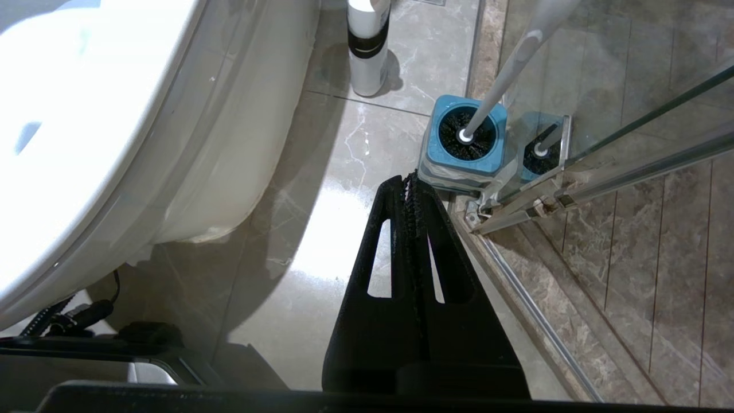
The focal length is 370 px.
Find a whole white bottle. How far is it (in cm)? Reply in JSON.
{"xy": [363, 63], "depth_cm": 55.9}
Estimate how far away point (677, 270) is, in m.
0.590
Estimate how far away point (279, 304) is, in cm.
60.4
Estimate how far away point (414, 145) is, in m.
0.649
